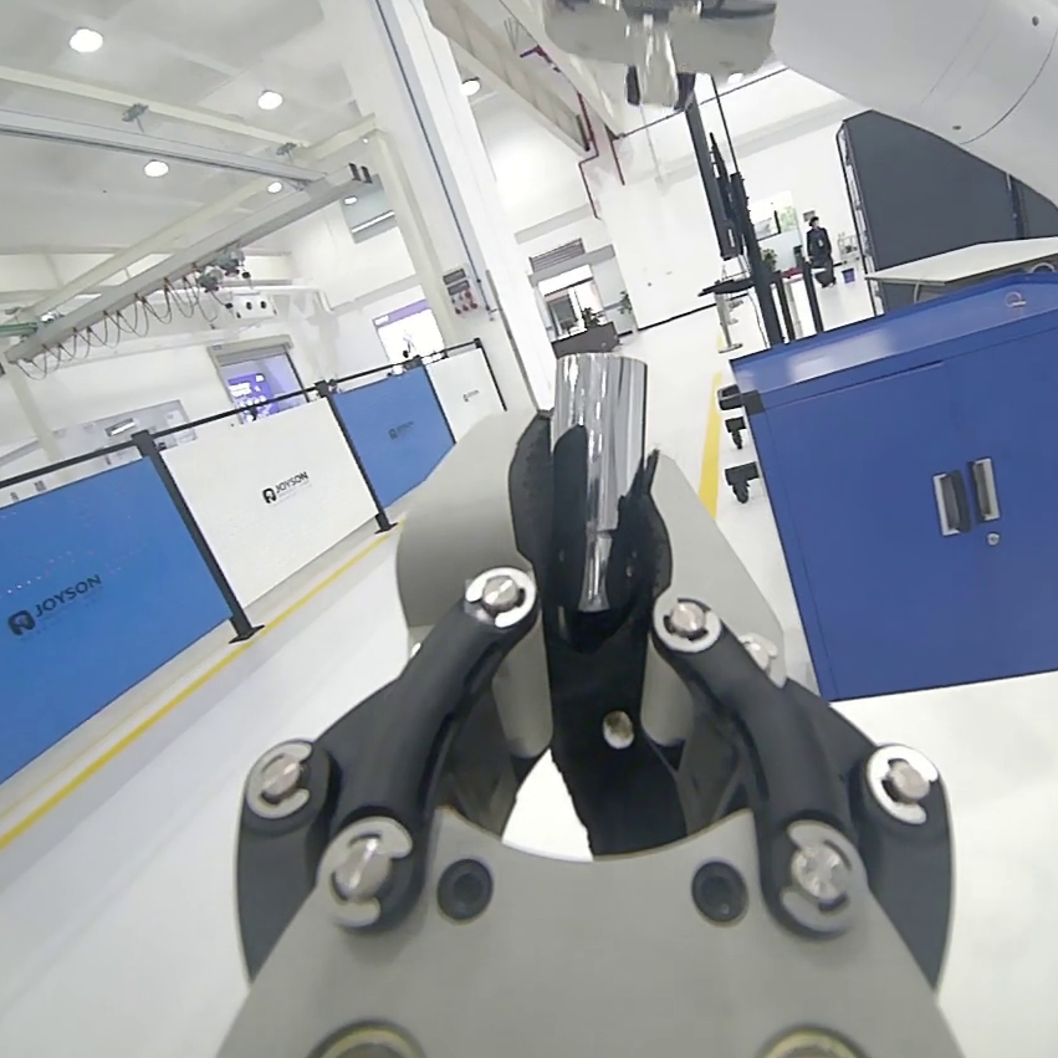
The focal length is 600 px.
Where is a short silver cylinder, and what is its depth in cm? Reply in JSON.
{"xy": [598, 391], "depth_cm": 11.8}
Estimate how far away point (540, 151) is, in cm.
698.4
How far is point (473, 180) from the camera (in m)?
5.537
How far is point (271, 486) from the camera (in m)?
3.574
